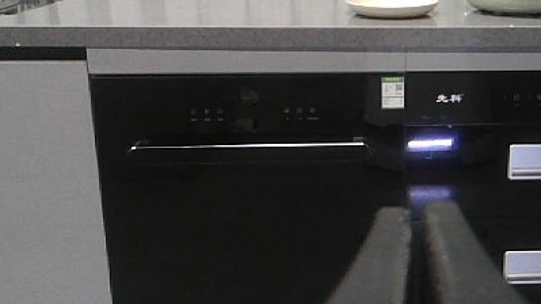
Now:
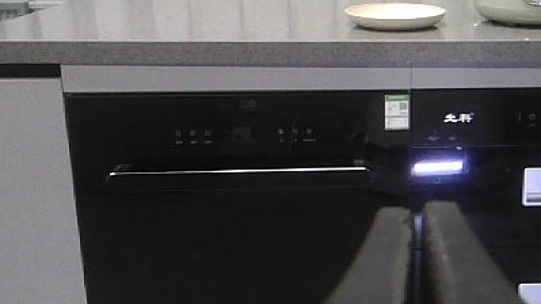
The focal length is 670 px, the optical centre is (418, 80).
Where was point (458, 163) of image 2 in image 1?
[449, 140]
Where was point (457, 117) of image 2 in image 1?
[448, 97]
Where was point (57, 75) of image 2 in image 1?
[83, 57]
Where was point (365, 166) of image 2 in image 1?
[363, 142]
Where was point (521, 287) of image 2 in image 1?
[507, 254]
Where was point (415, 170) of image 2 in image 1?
[409, 146]
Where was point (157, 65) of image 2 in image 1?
[174, 49]
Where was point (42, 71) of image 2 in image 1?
[70, 54]
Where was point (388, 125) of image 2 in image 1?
[385, 105]
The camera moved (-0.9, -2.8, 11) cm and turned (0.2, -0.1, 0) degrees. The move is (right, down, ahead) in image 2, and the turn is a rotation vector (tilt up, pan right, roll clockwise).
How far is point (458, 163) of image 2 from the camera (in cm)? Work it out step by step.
Same point in image 1: (449, 140)
Lens distortion: small
Corrected for the turn = (449, 140) rotated by (-0.2, 0.1, 0) degrees = (450, 142)
Parallax in y = 142 − 163 = -21 px
Pixels from centre = 142 − 80 = 62 px
Depth = (focal length × move down − pixels from centre × move ahead) / parallax = (670 × (-2.8) − 62 × 11) / (-21) = (-1876 − 682) / (-21) = -2558 / (-21) = 121.8 cm
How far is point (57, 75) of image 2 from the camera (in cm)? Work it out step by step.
Same point in image 1: (83, 57)
Lens distortion: small
Corrected for the turn = (83, 57) rotated by (-0.2, 0.1, 0) degrees = (84, 59)
Parallax in x = 84 − 57 = 27 px
Pixels from centre = 84 − 418 = -334 px
Depth = (focal length × move right − pixels from centre × move ahead) / parallax = (670 × (-0.9) − (-334) × 11) / 27 = (-603 − (-3674)) / 27 = 3071 / 27 = 113.7 cm
